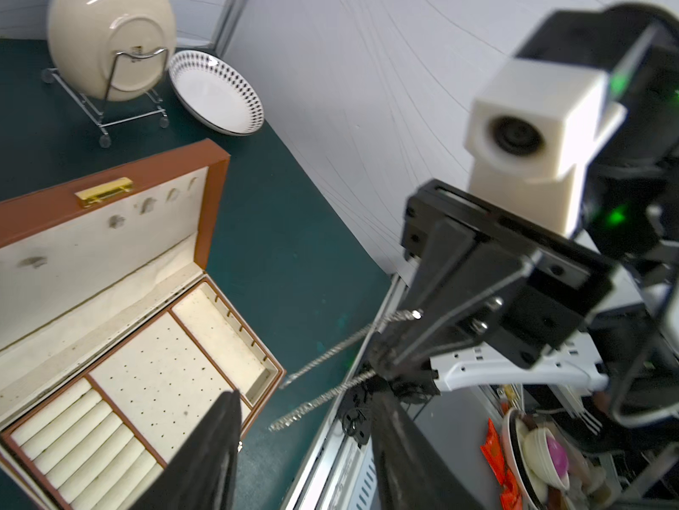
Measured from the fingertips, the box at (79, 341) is 28.3 cm away.
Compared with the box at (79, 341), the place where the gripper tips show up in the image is lower.
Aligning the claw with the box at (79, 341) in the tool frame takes 21.8 cm to the left and 11.0 cm down.
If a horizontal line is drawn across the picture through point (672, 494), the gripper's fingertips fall above it.
